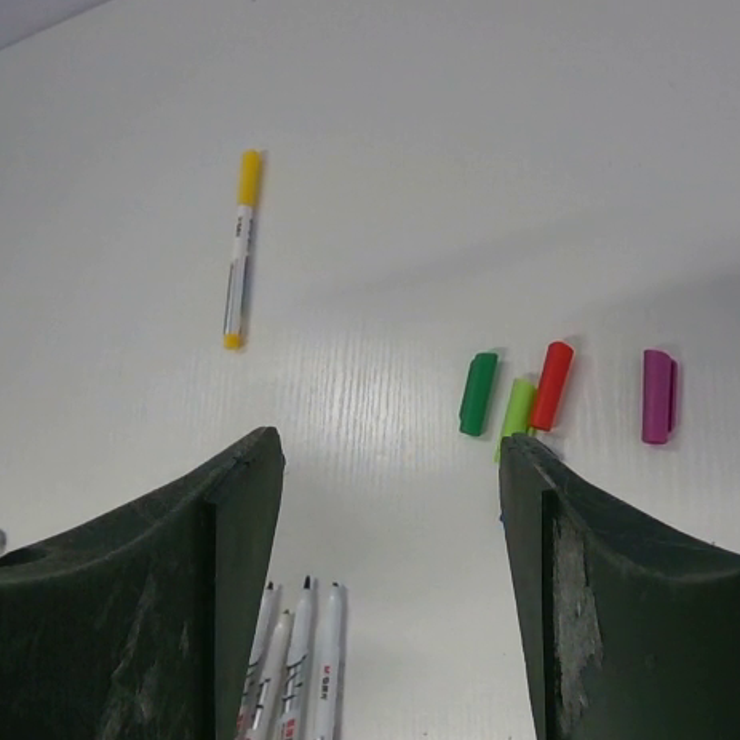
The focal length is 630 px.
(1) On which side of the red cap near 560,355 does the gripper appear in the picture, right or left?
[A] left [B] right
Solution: [A] left
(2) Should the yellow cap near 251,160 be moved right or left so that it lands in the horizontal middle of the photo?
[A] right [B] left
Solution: [A] right
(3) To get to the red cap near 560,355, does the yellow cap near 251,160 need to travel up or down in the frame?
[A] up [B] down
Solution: [B] down
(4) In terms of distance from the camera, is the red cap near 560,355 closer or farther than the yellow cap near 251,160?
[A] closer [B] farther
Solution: [A] closer
